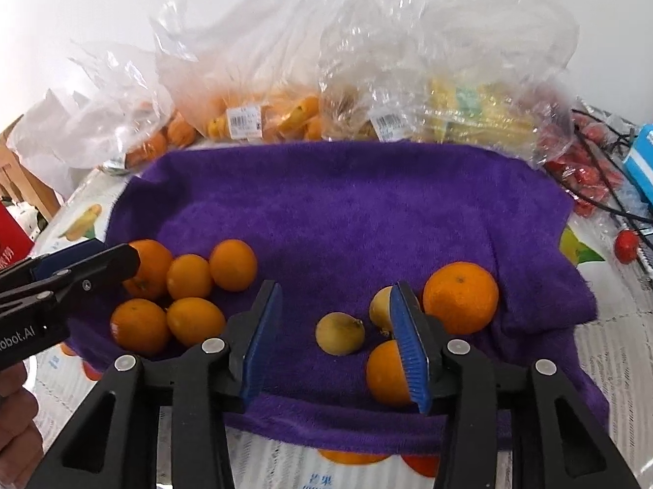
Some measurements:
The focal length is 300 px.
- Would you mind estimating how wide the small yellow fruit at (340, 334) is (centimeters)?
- 2.7 centimeters.
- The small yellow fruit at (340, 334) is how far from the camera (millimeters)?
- 148 millimeters.
